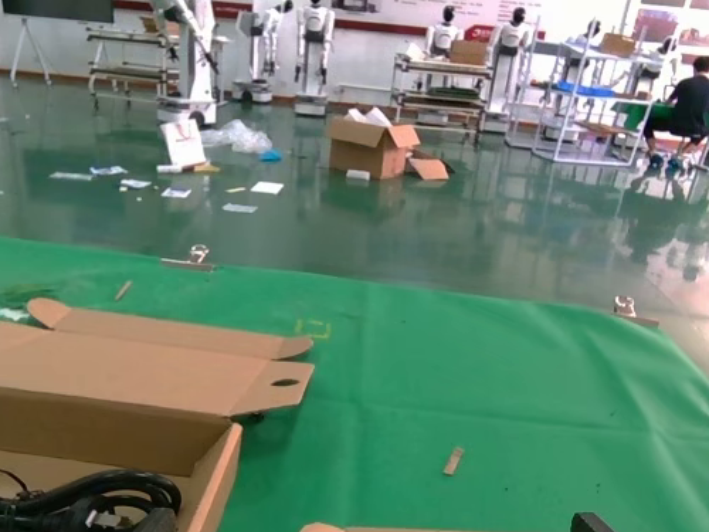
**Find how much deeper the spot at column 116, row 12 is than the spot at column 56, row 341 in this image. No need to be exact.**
About 17 ft

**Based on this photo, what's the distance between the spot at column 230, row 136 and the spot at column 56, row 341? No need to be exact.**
About 14 ft

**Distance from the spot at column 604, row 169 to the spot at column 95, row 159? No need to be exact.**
About 14 ft

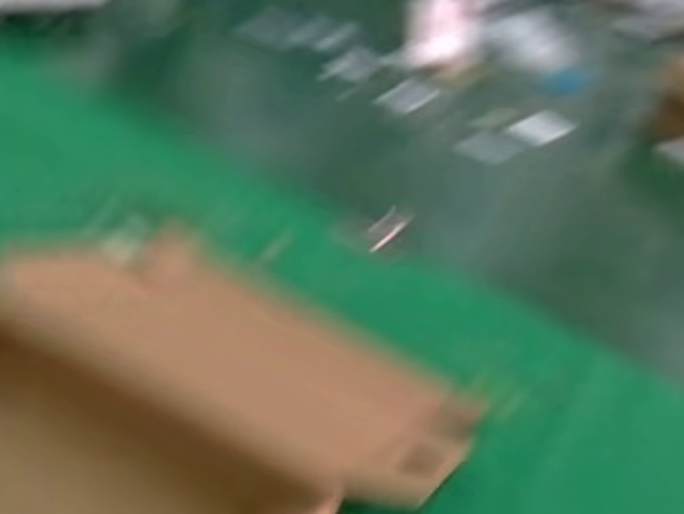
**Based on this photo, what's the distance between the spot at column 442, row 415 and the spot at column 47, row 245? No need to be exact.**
About 1 ft

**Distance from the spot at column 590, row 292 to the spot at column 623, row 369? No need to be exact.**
About 6 ft

